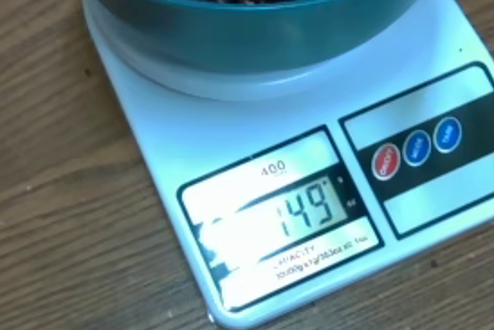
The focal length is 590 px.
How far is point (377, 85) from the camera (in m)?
0.245
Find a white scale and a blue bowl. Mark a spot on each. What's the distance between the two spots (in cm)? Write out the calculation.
White scale: at (332, 163), depth ≈ 23.9 cm
Blue bowl: at (215, 36), depth ≈ 18.1 cm
Offset across the image ≈ 5.3 cm
Depth offset = 23.9 − 18.1 = 5.8 cm
Distance = √(offset across the image² + depth offset²) = √(5.3² + 5.8²) = 7.9 cm
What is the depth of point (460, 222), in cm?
23.5
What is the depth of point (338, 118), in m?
0.242
